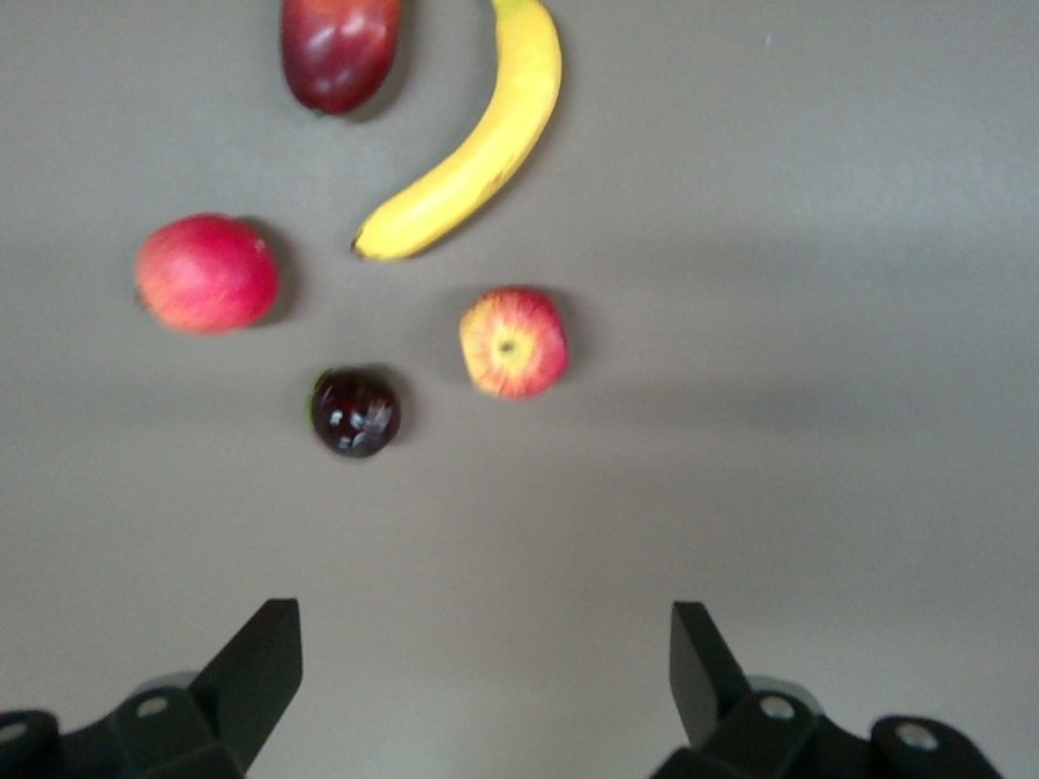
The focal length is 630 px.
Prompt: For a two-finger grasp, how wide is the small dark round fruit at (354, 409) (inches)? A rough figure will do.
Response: 2 inches

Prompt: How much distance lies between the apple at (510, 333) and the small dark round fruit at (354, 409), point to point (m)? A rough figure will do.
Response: 0.12 metres

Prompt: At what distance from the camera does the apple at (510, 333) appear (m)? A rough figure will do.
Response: 0.37 metres

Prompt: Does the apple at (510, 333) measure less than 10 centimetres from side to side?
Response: Yes

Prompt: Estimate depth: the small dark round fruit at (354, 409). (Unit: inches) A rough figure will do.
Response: 16 inches

